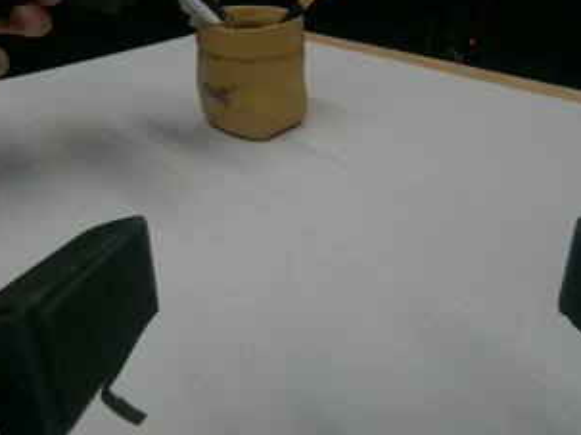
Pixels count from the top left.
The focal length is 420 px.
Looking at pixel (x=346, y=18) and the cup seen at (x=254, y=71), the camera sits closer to the cup seen at (x=254, y=71).
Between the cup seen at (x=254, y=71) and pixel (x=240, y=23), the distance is 0.062 m.
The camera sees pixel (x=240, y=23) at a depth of 0.313 m.
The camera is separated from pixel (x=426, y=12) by 1.408 m.
